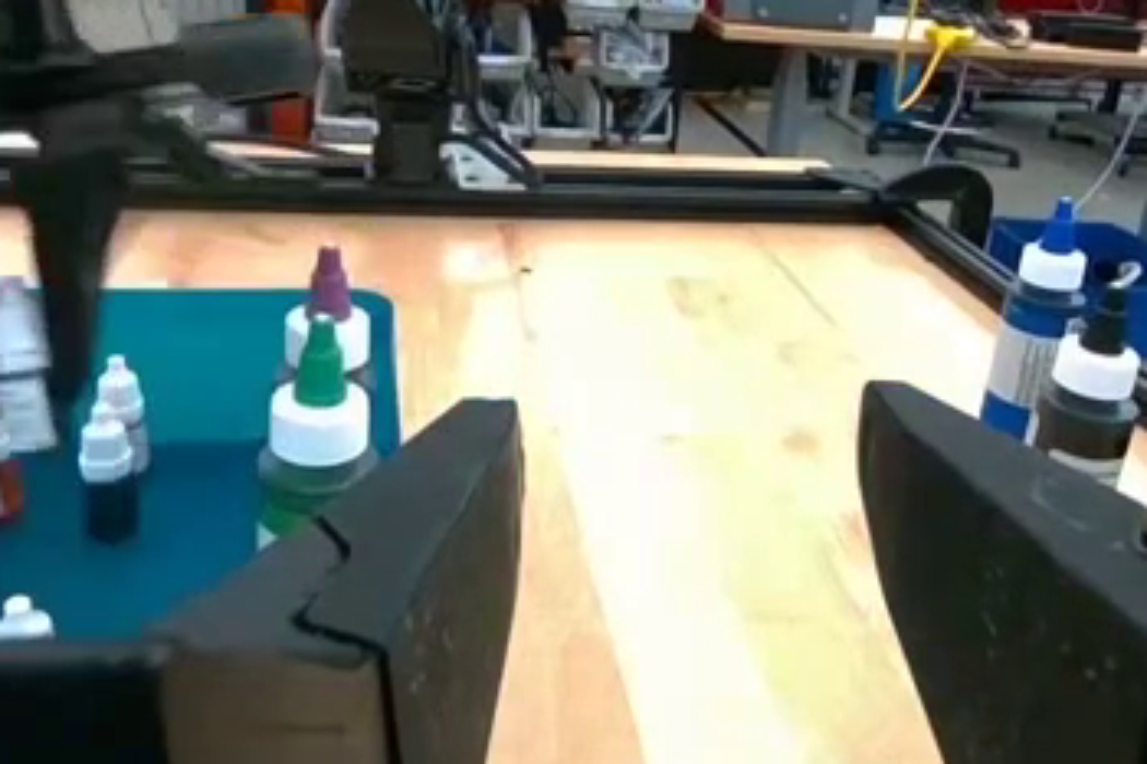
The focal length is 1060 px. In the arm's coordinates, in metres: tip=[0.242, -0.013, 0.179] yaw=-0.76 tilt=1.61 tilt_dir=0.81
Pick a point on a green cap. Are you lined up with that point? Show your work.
Green cap: pixel (319, 368)
Spot straight below the gripper: below the picture
Gap right in the picture: about -0.081 m
Gap up in the picture: about 0.172 m
Picture right, in the arm's axes = (cos(yaw), sin(yaw)) = (cos(-0.76), sin(-0.76)) = (0.725, -0.689)
Picture up, in the arm's axes = (-sin(yaw), cos(yaw)) = (0.689, 0.725)
Move = gap right * picture right + gap up * picture up = -0.081 * (0.725, -0.689) + 0.172 * (0.689, 0.725) = (0.060, 0.181) m
Goal = tip + move = (0.242, -0.013) + (0.060, 0.181) = (0.302, 0.168) m
Length of the move = sqrt(0.060^2 + 0.181^2) = 0.191 m
Lined up (within 0.02 m)? 0.191 >= 0.02, so no
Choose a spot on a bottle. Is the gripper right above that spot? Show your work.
Bottle: pixel (1040, 306)
Spot straight below the gripper: below the picture
Gap right in the picture: about 0.204 m
Gap up in the picture: about 0.353 m
Picture right, in the arm's axes = (cos(yaw), sin(yaw)) = (cos(-0.76), sin(-0.76)) = (0.725, -0.689)
Picture up, in the arm's axes = (-sin(yaw), cos(yaw)) = (0.689, 0.725)
Move = gap right * picture right + gap up * picture up = 0.204 * (0.725, -0.689) + 0.353 * (0.689, 0.725) = (0.391, 0.115) m
Goal = tip + move = (0.242, -0.013) + (0.391, 0.115) = (0.633, 0.102) m
Length of the move = sqrt(0.391^2 + 0.115^2) = 0.408 m
Lined up (within 0.02 m)? 0.408 >= 0.02, so no
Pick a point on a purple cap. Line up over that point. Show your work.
Purple cap: pixel (329, 280)
Spot straight below the gripper: below the picture
Gap right in the picture: about -0.088 m
Gap up in the picture: about 0.217 m
Picture right, in the arm's axes = (cos(yaw), sin(yaw)) = (cos(-0.76), sin(-0.76)) = (0.725, -0.689)
Picture up, in the arm's axes = (-sin(yaw), cos(yaw)) = (0.689, 0.725)
Move = gap right * picture right + gap up * picture up = -0.088 * (0.725, -0.689) + 0.217 * (0.689, 0.725) = (0.086, 0.218) m
Goal = tip + move = (0.242, -0.013) + (0.086, 0.218) = (0.328, 0.205) m
Length of the move = sqrt(0.086^2 + 0.218^2) = 0.234 m
Lined up already (within 0.02 m)? 0.234 >= 0.02, so no
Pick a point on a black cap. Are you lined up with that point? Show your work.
Black cap: pixel (1106, 319)
Spot straight below the gripper: below the picture
Gap right in the picture: about 0.183 m
Gap up in the picture: about 0.257 m
Picture right, in the arm's axes = (cos(yaw), sin(yaw)) = (cos(-0.76), sin(-0.76)) = (0.725, -0.689)
Picture up, in the arm's axes = (-sin(yaw), cos(yaw)) = (0.689, 0.725)
Move = gap right * picture right + gap up * picture up = 0.183 * (0.725, -0.689) + 0.257 * (0.689, 0.725) = (0.310, 0.060) m
Goal = tip + move = (0.242, -0.013) + (0.310, 0.060) = (0.552, 0.047) m
Length of the move = sqrt(0.310^2 + 0.060^2) = 0.316 m
Lined up (within 0.02 m)? 0.316 >= 0.02, so no
